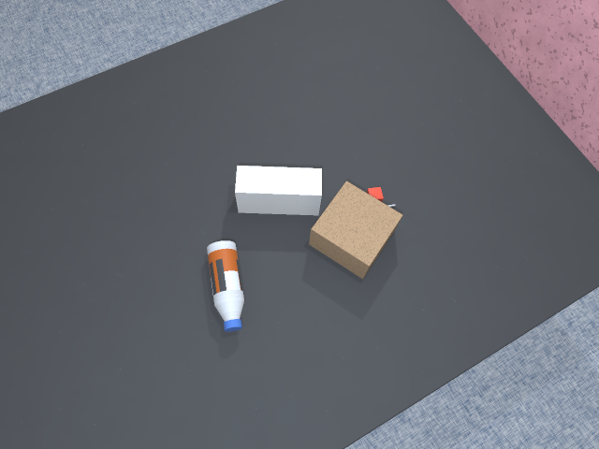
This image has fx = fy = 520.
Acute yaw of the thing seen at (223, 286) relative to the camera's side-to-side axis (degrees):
79°
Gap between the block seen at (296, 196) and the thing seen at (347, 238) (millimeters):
17 mm
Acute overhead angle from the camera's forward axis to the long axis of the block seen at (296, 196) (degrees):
86°
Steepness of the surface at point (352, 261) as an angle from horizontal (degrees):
89°
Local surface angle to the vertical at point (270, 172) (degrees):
90°
